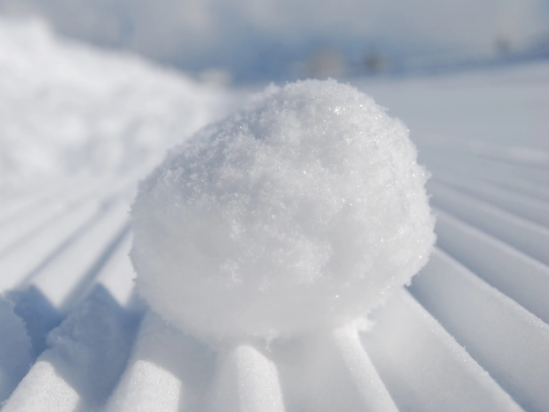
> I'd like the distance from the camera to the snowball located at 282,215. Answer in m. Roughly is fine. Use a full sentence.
The snowball located at 282,215 appears at a camera distance of 0.15 m.
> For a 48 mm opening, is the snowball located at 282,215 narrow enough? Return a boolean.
false
